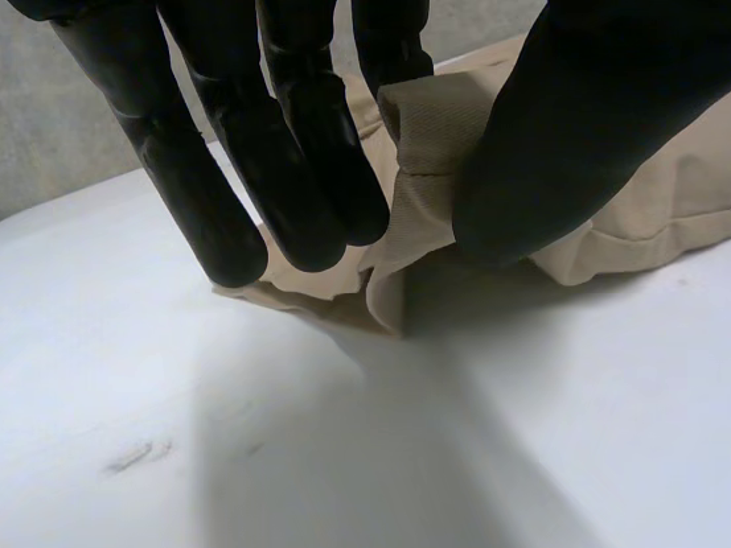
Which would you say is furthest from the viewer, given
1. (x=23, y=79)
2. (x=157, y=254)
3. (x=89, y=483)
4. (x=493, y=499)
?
(x=23, y=79)

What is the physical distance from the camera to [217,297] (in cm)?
31.0

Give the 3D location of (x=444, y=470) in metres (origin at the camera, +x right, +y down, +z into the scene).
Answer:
(0.026, 0.064, 0.168)

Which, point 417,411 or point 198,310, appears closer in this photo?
point 417,411

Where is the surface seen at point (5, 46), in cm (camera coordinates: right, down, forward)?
(-41.6, -26.3, 60.1)

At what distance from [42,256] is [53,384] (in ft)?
0.833

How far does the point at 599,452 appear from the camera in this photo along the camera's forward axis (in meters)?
0.162

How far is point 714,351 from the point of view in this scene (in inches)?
7.31

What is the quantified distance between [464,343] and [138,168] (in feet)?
2.002

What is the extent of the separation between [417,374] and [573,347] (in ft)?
0.204

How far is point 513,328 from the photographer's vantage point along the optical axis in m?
0.221

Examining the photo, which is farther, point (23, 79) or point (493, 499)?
point (23, 79)

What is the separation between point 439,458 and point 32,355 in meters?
0.266

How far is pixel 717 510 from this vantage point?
0.140 m

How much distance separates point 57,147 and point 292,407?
617mm

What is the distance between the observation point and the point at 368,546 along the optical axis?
0.503 ft

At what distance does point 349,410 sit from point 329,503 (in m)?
0.040

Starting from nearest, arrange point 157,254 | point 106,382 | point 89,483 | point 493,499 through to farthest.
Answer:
point 493,499 → point 89,483 → point 106,382 → point 157,254

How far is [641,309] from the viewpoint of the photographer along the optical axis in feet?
0.697

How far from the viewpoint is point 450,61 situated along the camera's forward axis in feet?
2.443

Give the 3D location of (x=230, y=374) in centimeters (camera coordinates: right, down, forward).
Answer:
(-6.2, 4.6, 23.9)

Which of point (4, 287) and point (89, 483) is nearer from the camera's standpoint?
point (89, 483)

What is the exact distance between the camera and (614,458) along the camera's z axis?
6.28 inches
